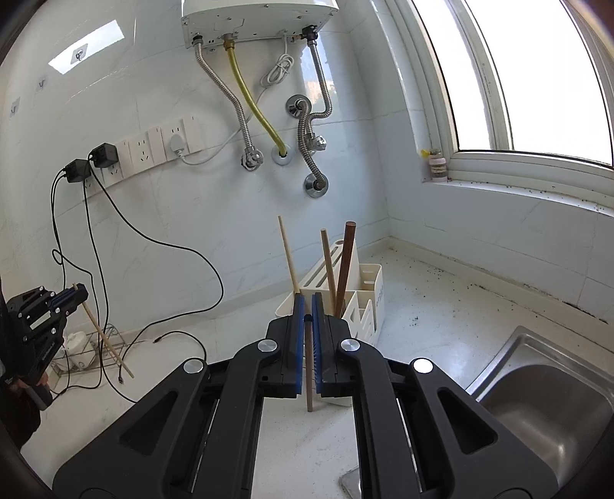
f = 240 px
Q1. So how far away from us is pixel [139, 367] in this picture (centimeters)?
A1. Approx. 39.2 centimeters

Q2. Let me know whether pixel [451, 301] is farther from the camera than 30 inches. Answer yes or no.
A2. No

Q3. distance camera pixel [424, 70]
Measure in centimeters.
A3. Approx. 41.8 centimeters

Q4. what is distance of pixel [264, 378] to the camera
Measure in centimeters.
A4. Approx. 7.0 centimeters

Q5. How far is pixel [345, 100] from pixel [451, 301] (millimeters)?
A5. Approx. 562 millimeters

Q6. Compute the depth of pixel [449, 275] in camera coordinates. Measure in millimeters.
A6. Approx. 494 millimeters

